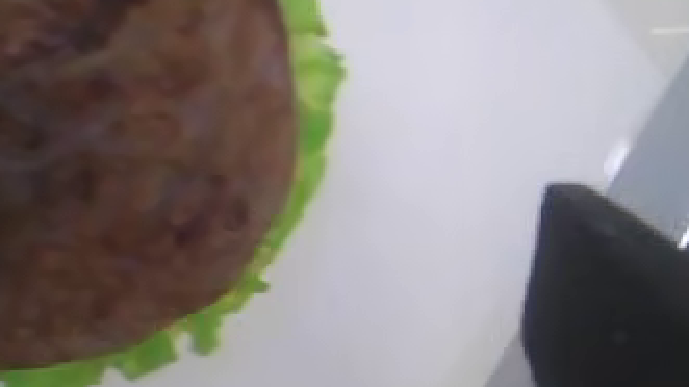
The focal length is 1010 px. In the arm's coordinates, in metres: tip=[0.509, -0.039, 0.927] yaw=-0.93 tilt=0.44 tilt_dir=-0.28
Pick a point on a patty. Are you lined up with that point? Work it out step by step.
Patty: pixel (40, 132)
Going straight down, the gripper lands at: (134, 169)
Gap right in the image: about -0.015 m
Gap up in the image: about 0.007 m
Image right, in the arm's axes = (cos(yaw), sin(yaw)) = (cos(-0.93), sin(-0.93)) = (0.598, -0.802)
Image up, in the arm's axes = (-sin(yaw), cos(yaw)) = (0.802, 0.598)
Move = gap right * image right + gap up * image up = -0.015 * (0.598, -0.802) + 0.007 * (0.802, 0.598) = (-0.003, 0.016) m
Target = tip + move = (0.509, -0.039) + (-0.003, 0.016) = (0.506, -0.023) m
Distance to move = sqrt((-0.003)^2 + 0.016^2) = 0.016 m
Lined up (within 0.02 m)? 0.016 < 0.02, so yes
